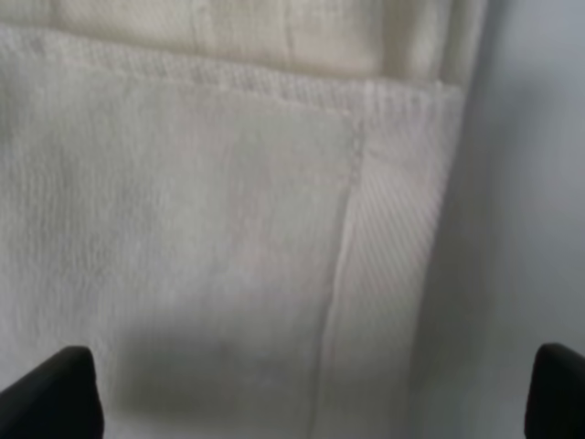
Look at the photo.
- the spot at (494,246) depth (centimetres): 12.7
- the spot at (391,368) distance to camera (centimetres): 13.5
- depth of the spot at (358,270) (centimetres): 12.7
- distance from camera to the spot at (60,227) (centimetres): 12.9
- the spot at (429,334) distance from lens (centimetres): 13.6
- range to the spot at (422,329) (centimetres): 13.6
